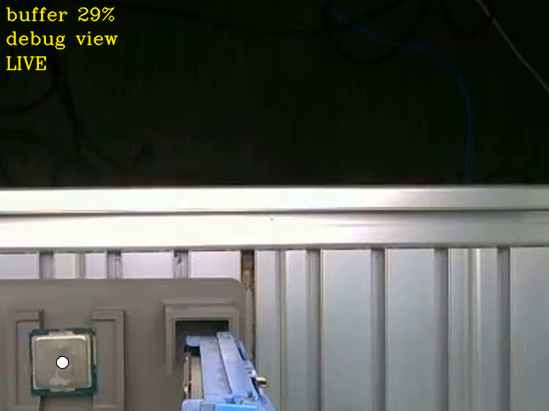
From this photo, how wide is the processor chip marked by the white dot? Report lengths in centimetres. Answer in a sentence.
That'd be about 3.6cm.
